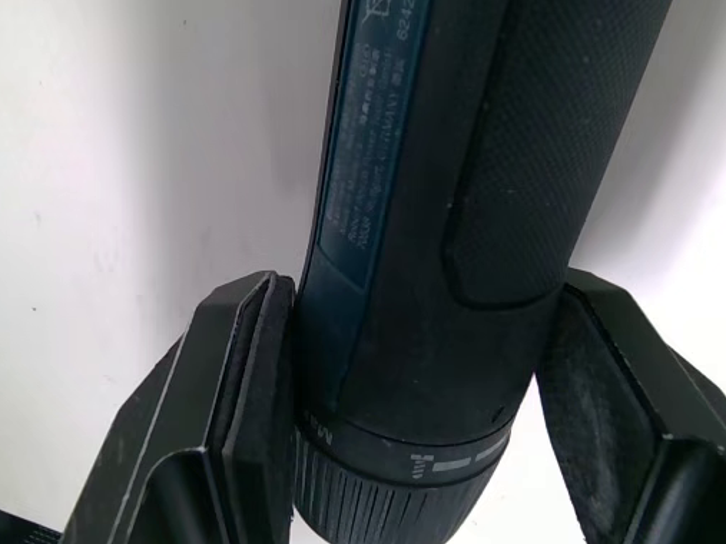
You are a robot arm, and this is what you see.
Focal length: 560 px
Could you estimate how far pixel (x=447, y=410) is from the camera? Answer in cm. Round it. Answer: 8
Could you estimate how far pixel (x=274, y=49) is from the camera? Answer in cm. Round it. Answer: 10
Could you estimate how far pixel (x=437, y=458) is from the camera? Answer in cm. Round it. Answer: 8
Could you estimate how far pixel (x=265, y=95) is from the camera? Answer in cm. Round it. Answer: 10
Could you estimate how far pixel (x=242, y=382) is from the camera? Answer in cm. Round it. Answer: 7
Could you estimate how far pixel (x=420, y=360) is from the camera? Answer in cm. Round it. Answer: 7
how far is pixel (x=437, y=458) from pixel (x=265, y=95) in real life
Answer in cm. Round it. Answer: 7
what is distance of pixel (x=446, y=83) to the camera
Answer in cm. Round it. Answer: 6
